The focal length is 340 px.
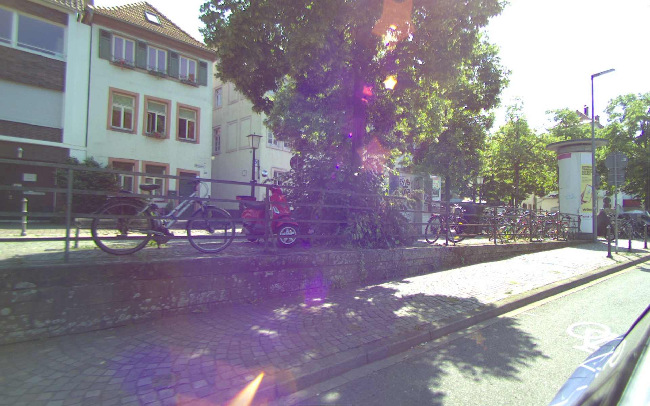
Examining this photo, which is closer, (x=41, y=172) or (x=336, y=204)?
(x=336, y=204)

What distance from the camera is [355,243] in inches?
261

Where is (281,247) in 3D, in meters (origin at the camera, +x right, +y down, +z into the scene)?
(-0.70, 0.83, 5.95)

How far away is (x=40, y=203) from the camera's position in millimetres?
14653

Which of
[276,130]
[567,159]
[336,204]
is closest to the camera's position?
[336,204]

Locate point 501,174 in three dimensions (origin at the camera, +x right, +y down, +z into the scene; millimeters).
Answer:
(12942, -1714, 24011)

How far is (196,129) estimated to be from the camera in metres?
18.7

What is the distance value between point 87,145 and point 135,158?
2006mm

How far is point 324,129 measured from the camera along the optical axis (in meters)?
13.4

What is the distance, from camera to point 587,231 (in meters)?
15.0

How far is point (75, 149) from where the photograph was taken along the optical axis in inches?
592

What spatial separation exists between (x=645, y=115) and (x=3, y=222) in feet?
108

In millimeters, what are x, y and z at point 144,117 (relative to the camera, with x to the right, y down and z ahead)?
(-8882, -3938, 16895)

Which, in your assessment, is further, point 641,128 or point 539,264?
point 641,128

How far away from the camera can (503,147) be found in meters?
21.7

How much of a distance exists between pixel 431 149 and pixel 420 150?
104 inches

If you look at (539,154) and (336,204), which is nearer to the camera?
(336,204)

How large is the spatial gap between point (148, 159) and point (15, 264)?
1495 centimetres

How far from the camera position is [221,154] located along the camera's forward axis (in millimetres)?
25372

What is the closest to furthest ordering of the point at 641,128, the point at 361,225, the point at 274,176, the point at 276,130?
the point at 361,225, the point at 274,176, the point at 276,130, the point at 641,128

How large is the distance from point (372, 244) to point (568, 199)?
13.7 metres

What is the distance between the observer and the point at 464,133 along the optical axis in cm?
1753

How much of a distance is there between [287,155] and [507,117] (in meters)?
15.9
